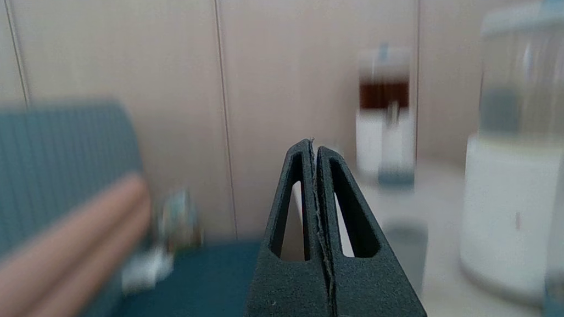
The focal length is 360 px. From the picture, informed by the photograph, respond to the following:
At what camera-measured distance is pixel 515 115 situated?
526 mm

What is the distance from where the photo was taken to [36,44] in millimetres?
1206

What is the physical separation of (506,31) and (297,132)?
97.0 centimetres

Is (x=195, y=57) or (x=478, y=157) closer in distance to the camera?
(x=478, y=157)

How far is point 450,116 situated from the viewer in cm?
147.6

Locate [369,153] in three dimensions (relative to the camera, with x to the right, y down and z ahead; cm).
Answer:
(30.2, -1.6, 125.3)

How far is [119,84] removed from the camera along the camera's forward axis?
1.302 metres

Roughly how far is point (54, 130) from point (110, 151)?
0.873 feet

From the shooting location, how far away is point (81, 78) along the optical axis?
126.5 centimetres

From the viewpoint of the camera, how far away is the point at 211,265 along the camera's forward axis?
4.342 feet

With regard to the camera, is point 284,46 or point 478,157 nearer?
point 478,157

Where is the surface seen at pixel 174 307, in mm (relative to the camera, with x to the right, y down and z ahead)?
(-331, 461, 1082)

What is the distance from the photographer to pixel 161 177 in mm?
1436

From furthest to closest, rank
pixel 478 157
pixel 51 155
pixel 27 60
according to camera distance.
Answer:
pixel 27 60 → pixel 51 155 → pixel 478 157

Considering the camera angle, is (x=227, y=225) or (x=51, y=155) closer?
(x=51, y=155)

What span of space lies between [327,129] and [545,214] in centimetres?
98.7

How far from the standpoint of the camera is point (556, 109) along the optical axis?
502 millimetres

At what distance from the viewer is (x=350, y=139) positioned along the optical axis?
1.481m

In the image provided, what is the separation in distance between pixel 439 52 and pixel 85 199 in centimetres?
133.7

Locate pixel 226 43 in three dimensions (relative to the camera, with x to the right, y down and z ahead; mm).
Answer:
(-206, -422, 1325)

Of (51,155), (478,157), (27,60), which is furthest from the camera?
(27,60)

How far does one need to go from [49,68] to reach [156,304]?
882 millimetres

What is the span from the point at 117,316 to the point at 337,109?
3.453 ft
